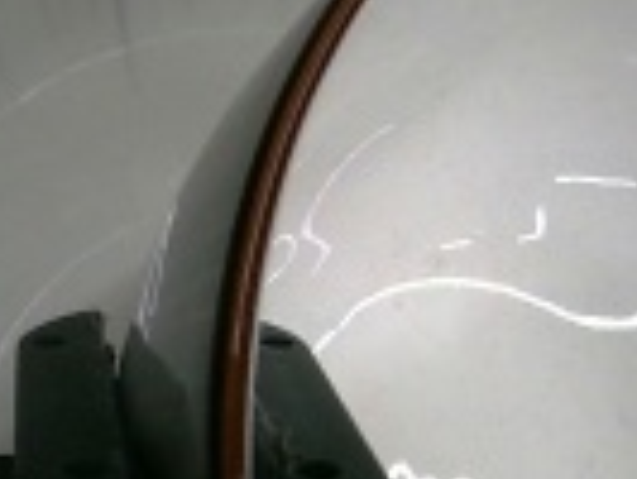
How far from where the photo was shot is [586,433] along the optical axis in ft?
0.453

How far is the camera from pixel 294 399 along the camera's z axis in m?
0.085

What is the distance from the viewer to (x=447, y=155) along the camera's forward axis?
0.117 meters

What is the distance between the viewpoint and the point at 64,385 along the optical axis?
0.282 feet

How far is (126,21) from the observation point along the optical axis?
13.8cm

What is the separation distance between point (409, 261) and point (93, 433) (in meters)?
0.054

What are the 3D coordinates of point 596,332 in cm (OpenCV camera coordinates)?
(3.3, 1.2, 13.8)

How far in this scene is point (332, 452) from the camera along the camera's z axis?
0.258 feet

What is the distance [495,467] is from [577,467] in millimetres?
11

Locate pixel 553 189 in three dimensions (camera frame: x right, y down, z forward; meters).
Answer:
(0.025, -0.005, 0.128)

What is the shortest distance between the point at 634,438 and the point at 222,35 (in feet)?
0.244

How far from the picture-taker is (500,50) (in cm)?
10.9

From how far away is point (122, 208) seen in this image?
13.8cm

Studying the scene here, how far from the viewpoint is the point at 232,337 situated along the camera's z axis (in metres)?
0.071

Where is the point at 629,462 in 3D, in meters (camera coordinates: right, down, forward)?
(0.037, 0.028, 0.140)
